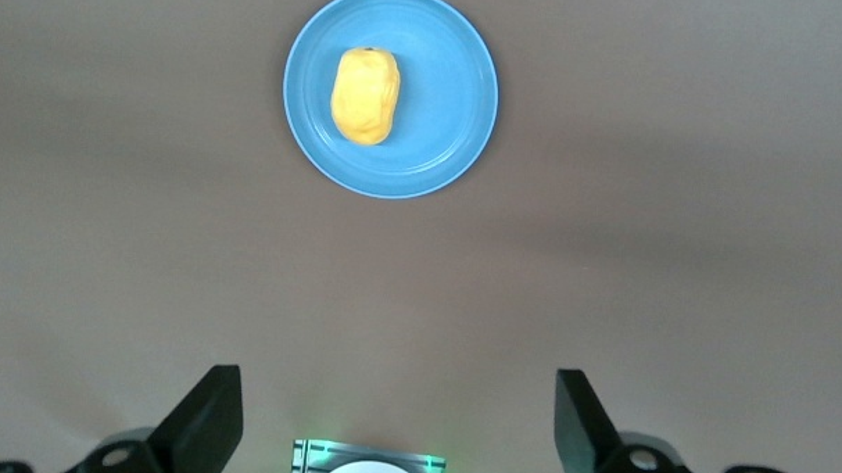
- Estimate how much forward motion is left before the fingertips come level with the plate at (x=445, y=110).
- Approximately 36.6 cm.
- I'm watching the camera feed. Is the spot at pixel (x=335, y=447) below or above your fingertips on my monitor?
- Below.
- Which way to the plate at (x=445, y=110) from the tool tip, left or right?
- Right.
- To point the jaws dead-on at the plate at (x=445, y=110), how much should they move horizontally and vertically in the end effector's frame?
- 2.1 cm right / 9.0 cm up.
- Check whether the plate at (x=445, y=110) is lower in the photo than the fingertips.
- No.
